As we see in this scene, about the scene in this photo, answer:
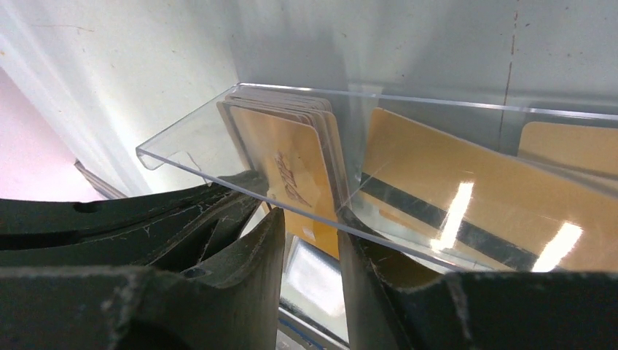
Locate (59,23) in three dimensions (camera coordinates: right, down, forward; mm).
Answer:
(-202, -122, 249)

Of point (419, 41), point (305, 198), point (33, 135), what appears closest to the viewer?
point (419, 41)

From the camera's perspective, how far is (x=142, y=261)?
0.106m

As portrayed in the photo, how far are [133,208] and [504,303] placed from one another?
0.127 metres

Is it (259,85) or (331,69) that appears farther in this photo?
(259,85)

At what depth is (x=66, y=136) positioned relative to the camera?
20.75 inches

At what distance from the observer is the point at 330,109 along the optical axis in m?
0.131

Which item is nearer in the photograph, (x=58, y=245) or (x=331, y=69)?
(x=58, y=245)

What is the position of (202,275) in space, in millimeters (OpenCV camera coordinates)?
(-25, 23, 72)

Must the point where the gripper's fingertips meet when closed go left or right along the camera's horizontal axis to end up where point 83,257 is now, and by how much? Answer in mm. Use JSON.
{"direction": "left", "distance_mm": 70}

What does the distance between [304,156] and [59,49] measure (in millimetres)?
295

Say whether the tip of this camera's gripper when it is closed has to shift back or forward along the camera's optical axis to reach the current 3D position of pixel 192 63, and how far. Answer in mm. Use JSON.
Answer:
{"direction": "forward", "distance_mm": 28}

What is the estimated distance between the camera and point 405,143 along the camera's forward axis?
0.122m

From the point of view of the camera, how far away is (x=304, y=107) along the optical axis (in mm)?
132

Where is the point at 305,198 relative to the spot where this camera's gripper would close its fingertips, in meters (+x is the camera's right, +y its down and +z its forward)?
(-0.002, -0.007, -0.005)

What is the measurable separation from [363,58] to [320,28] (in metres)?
0.020

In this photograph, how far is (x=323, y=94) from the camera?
13.5 centimetres

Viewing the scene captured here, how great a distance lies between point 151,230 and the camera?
0.384ft

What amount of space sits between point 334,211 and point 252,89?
0.238 feet

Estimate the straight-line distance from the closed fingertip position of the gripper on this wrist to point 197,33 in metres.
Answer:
0.107

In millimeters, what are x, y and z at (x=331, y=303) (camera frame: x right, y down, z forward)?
(17, 107, 263)

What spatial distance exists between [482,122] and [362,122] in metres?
0.046

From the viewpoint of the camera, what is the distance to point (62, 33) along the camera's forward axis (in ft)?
0.841

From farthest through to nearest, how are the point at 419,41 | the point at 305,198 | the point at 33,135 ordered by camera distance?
the point at 33,135
the point at 305,198
the point at 419,41

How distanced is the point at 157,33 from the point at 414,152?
15.9 centimetres

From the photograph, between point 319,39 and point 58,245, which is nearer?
point 58,245

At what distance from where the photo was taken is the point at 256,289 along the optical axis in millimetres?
68
